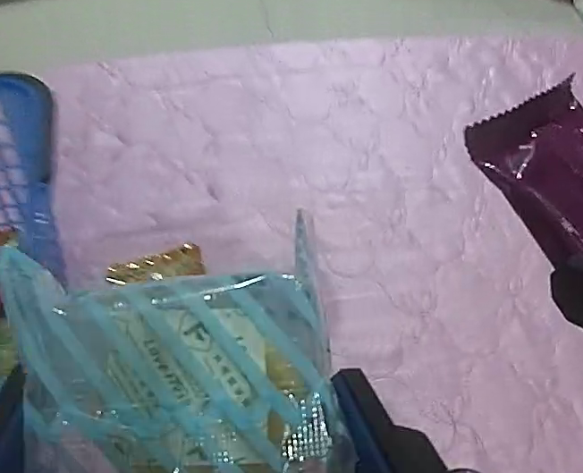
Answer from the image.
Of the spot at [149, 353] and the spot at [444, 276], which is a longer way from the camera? the spot at [444, 276]
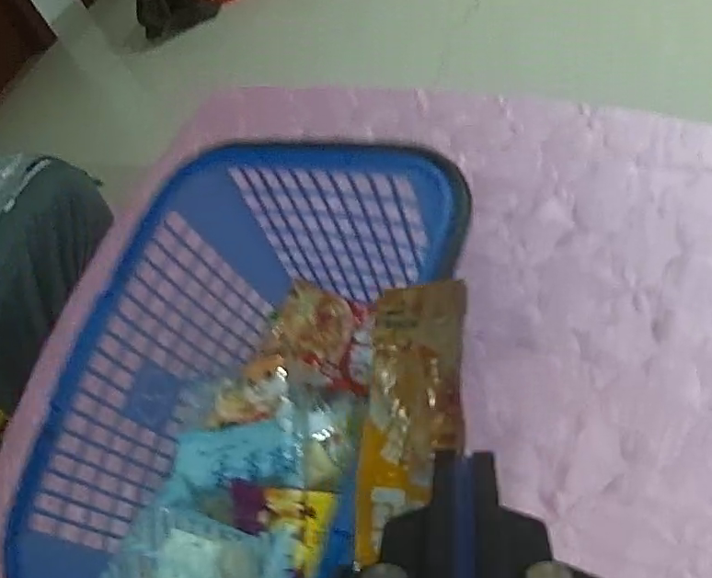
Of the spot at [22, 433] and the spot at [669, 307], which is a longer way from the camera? the spot at [22, 433]
